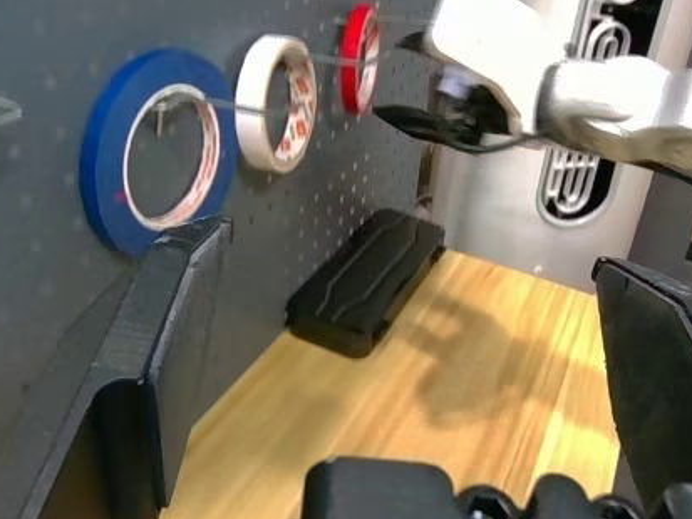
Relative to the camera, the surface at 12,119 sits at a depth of 0.28 meters.
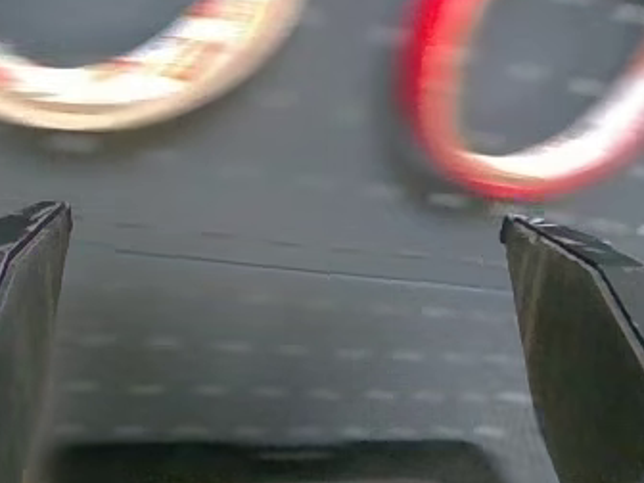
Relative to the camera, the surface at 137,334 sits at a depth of 0.25 meters.
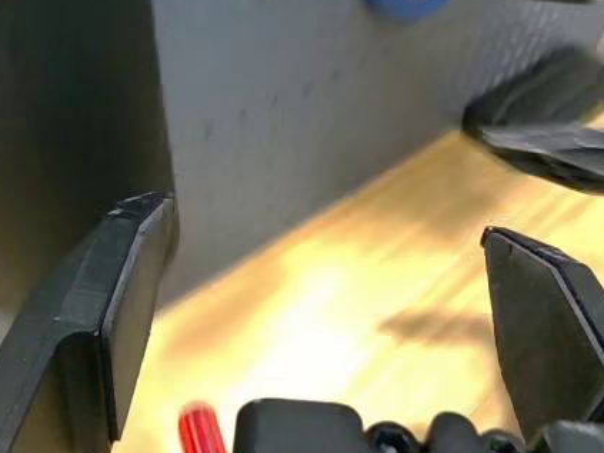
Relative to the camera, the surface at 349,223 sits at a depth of 0.46 meters.
